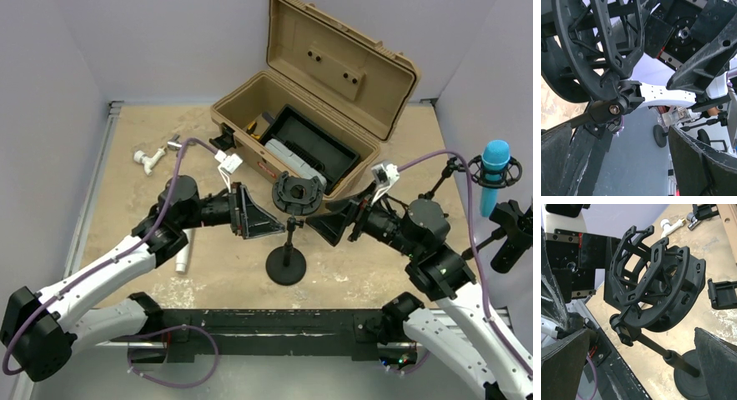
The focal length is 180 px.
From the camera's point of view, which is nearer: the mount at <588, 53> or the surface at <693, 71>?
The mount at <588, 53>.
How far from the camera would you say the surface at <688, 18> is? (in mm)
~226 mm.
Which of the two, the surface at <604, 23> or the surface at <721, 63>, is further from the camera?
The surface at <721, 63>.
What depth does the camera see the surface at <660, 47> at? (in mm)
~240 mm.
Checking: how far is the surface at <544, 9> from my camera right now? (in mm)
~102 mm.
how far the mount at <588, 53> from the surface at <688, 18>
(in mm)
~170 mm.
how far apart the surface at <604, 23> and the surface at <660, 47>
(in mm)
~157 mm.
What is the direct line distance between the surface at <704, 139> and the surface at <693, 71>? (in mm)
~2315 mm.
